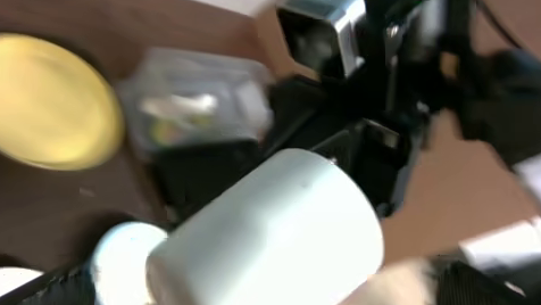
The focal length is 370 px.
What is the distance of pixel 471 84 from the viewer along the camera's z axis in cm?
25.0

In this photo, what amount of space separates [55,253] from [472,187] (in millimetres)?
762

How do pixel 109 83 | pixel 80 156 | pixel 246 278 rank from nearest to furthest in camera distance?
1. pixel 246 278
2. pixel 80 156
3. pixel 109 83

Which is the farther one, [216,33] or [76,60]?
[216,33]

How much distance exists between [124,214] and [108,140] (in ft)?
0.34

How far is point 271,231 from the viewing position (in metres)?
0.14

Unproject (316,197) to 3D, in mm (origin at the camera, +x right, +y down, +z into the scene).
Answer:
(19, 19, 153)

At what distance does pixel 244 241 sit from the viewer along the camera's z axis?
0.451 feet

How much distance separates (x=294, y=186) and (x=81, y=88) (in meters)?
0.45

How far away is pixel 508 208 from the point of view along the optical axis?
749 mm

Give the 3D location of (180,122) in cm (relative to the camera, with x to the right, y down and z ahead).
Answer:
(-14.8, -4.9, 59.9)

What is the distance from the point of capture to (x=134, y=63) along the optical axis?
0.62 metres

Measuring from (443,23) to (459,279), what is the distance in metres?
0.21

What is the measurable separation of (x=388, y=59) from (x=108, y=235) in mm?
362

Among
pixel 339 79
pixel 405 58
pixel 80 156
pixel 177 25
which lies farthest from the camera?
pixel 177 25

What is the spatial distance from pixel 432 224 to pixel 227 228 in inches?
30.74

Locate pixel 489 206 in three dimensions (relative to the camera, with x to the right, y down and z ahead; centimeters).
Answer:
(44.8, 11.1, 76.5)

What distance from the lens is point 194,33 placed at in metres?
0.82

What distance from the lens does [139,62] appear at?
2.079 feet

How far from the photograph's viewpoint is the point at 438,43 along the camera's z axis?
247 mm

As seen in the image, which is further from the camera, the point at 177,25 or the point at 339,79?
the point at 177,25

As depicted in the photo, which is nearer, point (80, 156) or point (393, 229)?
point (80, 156)

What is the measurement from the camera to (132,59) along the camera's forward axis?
62.2 centimetres
